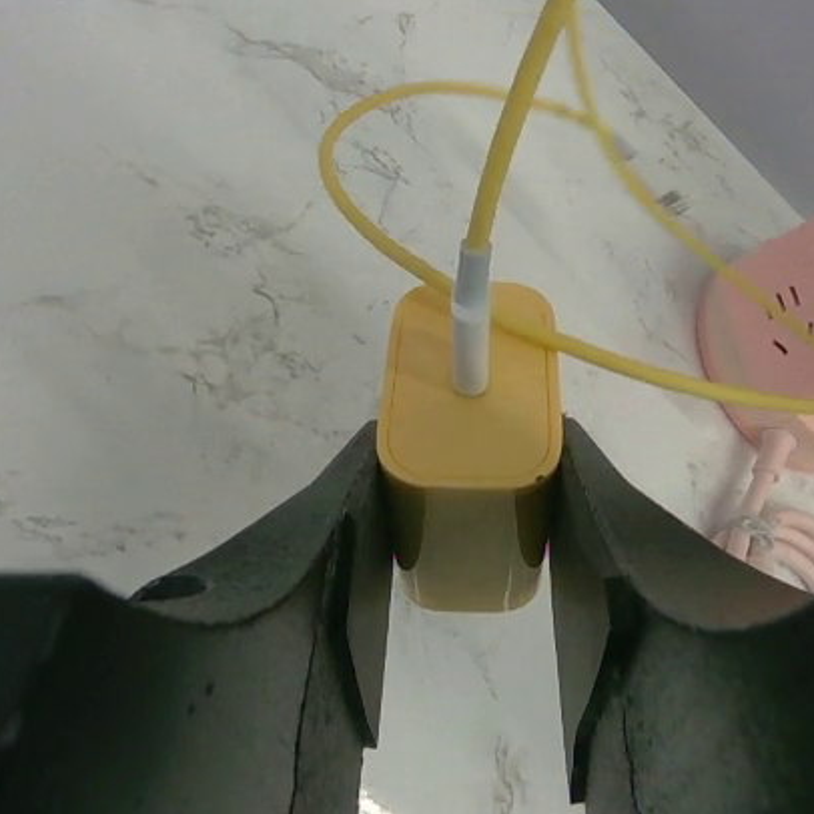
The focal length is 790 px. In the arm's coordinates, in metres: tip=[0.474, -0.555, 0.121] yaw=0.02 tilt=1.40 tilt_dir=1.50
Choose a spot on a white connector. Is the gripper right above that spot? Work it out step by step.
White connector: at (472, 293)
Going straight down, the gripper lands at: (471, 435)
Error right in the image: about -0.019 m
Error up in the image: about 0.004 m
Image right, in the arm's axes = (cos(yaw), sin(yaw)) = (cos(0.02), sin(0.02)) = (1.000, 0.020)
Image up, in the arm's axes = (-sin(yaw), cos(yaw)) = (-0.020, 1.000)
Move = error right * image right + error up * image up = -0.019 * (1.000, 0.020) + 0.004 * (-0.020, 1.000) = (-0.019, 0.004) m
Target = tip + move = (0.474, -0.555) + (-0.019, 0.004) = (0.455, -0.551) m
Length of the move = sqrt((-0.019)^2 + 0.004^2) = 0.019 m
Lined up (within 0.02 m)? 0.019 < 0.02, so yes
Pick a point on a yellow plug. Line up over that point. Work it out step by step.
Yellow plug: at (472, 464)
Going straight down, the gripper lands at: (471, 435)
Error right in the image: about -0.012 m
Error up in the image: about -0.016 m
Image right, in the arm's axes = (cos(yaw), sin(yaw)) = (cos(0.02), sin(0.02)) = (1.000, 0.020)
Image up, in the arm's axes = (-sin(yaw), cos(yaw)) = (-0.020, 1.000)
Move = error right * image right + error up * image up = -0.012 * (1.000, 0.020) + (-0.016) * (-0.020, 1.000) = (-0.012, -0.016) m
Target = tip + move = (0.474, -0.555) + (-0.012, -0.016) = (0.462, -0.571) m
Length of the move = sqrt((-0.012)^2 + (-0.016)^2) = 0.02000 m
Already lined up (within 0.02 m)? 0.02000 >= 0.02, so no
